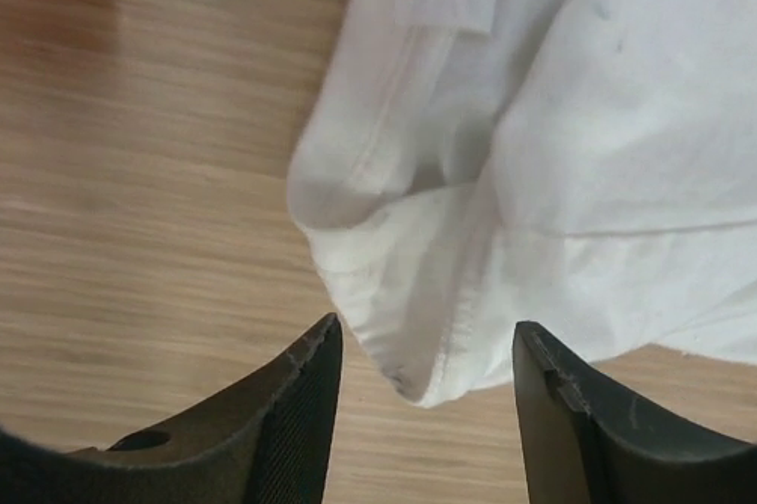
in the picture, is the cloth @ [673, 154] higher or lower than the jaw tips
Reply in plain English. The cloth @ [673, 154] is higher in the picture.
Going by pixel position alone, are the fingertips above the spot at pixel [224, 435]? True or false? True.
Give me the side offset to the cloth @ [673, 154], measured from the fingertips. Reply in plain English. The horizontal offset in the image from the tool tip to the cloth is 7.1 cm right.
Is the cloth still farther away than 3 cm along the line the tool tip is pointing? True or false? true
